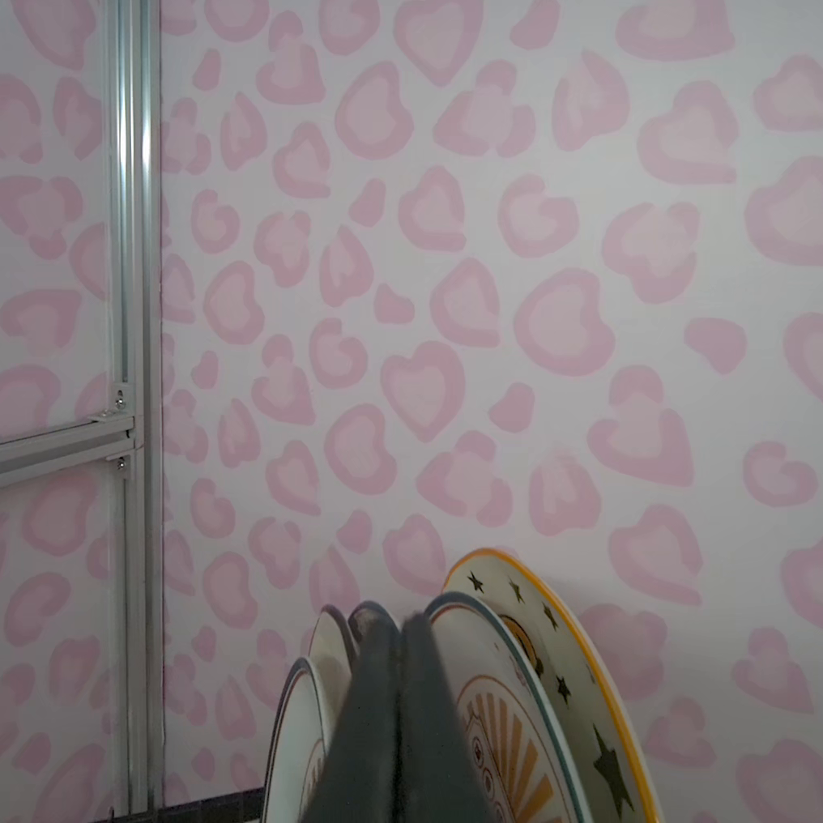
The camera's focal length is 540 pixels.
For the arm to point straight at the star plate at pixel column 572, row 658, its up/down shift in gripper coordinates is 4.3 inches down.
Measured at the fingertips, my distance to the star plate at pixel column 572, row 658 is 5.9 inches.
